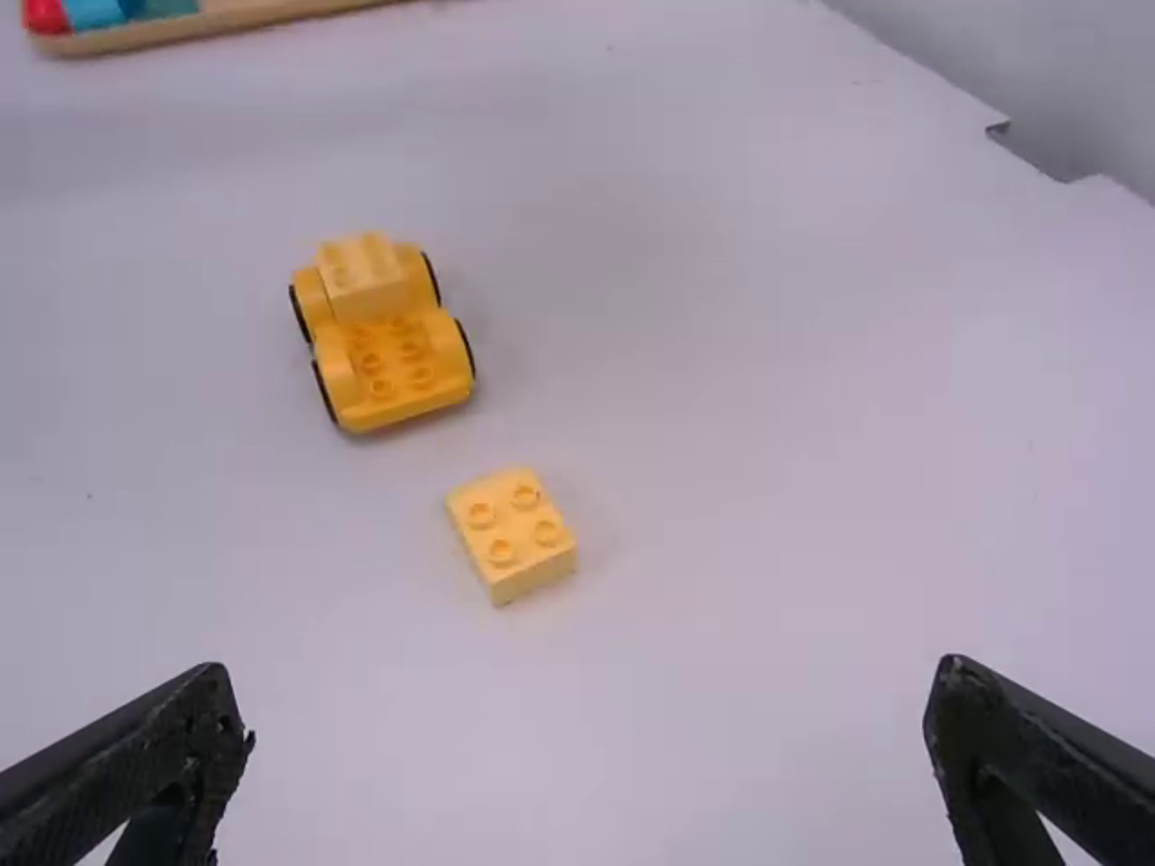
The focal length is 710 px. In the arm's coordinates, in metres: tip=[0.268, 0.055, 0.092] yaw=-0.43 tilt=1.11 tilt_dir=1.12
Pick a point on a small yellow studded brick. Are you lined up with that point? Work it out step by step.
Small yellow studded brick: pixel (518, 542)
Spot straight below the gripper: (563, 850)
Error right in the image ≈ -0.016 m
Error up in the image ≈ 0.088 m
Image right, in the arm's axes = (cos(yaw), sin(yaw)) = (cos(-0.43), sin(-0.43)) = (0.909, -0.417)
Image up, in the arm's axes = (-sin(yaw), cos(yaw)) = (0.417, 0.909)
Move = error right × image right + error up × image up = -0.016 × (0.909, -0.417) + 0.088 × (0.417, 0.909) = (0.022, 0.087) m
Goal = tip + move = (0.268, 0.055) + (0.022, 0.087) = (0.290, 0.142) m
Length of the move = √(0.022² + 0.087²) = 0.090 m
Lined up (within 0.02 m)? 0.090 ≥ 0.02, so no
